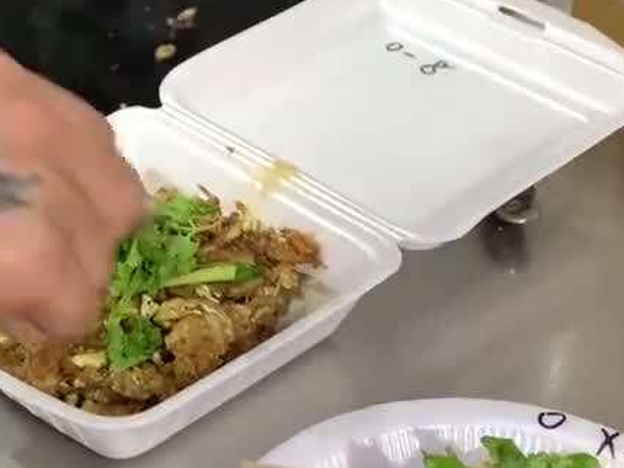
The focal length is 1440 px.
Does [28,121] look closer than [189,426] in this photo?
Yes

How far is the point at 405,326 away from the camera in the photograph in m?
0.75

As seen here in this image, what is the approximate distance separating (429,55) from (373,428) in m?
0.30

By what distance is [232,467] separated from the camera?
2.15 ft

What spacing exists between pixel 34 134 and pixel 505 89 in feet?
1.26

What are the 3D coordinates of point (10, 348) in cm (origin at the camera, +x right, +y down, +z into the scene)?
(-14, 5, 66)

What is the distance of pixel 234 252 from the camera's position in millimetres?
706

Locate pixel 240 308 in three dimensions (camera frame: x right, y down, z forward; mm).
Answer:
(-34, 35, 678)

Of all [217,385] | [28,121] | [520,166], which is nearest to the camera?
[28,121]

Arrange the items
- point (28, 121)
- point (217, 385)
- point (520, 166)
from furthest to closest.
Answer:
1. point (520, 166)
2. point (217, 385)
3. point (28, 121)

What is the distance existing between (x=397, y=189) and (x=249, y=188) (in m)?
0.08

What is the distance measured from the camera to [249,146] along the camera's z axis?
0.76 m

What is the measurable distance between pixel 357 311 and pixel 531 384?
10cm

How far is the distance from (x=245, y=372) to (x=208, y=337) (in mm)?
23

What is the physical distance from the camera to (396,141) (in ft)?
2.63

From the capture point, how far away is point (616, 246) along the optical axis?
816mm

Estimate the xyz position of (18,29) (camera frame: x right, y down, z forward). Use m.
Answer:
(-0.21, -0.15, 1.04)

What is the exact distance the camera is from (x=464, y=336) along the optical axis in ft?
2.44

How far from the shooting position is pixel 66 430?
25.6 inches

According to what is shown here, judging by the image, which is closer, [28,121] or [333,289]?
[28,121]

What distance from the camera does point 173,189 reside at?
2.46ft

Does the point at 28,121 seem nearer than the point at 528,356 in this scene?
Yes

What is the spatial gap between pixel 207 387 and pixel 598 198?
1.03ft
